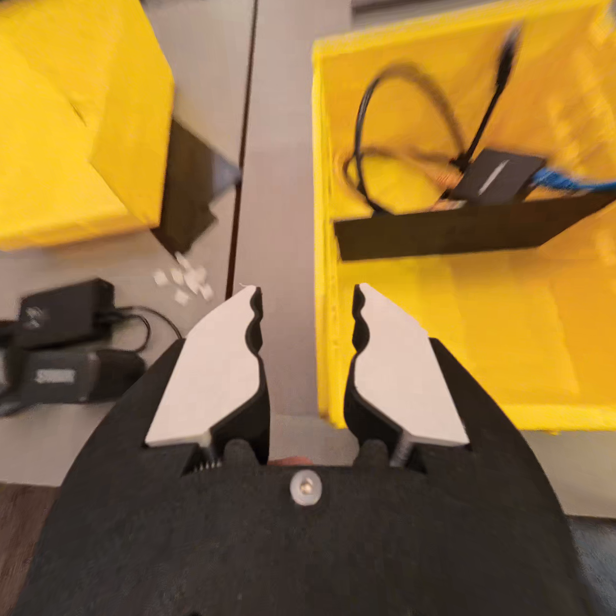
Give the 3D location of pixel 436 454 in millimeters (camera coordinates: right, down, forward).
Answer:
(29, 33, 58)

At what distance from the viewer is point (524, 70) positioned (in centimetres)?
22.0

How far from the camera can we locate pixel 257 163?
1.064 feet

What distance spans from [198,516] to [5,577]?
157.8 cm

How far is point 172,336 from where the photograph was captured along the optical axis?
0.29 m

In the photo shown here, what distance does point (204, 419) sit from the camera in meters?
0.07

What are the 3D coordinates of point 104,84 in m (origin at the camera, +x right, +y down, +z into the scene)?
(-0.200, -0.219, 0.254)

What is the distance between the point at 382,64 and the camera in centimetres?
21.7

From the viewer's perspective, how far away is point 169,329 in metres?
0.29

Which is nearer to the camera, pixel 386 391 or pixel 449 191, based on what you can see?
pixel 386 391

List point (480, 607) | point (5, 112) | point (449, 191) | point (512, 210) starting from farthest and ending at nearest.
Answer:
1. point (5, 112)
2. point (449, 191)
3. point (512, 210)
4. point (480, 607)

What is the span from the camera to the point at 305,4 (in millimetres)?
388

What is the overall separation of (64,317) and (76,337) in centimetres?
3.0

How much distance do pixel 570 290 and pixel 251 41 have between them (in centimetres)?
52.9

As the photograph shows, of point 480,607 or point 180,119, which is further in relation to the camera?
point 180,119

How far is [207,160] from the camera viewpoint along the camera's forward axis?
0.35 metres

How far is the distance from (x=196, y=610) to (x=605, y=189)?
280mm
